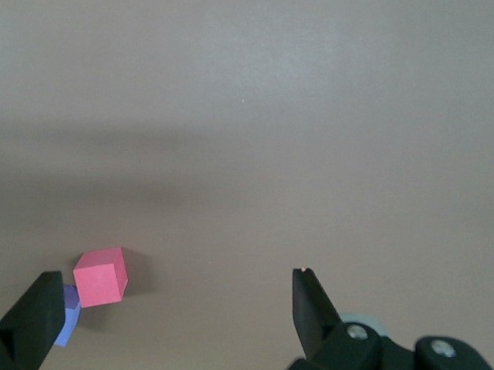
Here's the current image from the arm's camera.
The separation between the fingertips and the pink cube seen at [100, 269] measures 432 millimetres.
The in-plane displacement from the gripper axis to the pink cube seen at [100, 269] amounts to 134 millimetres left and 178 millimetres down.
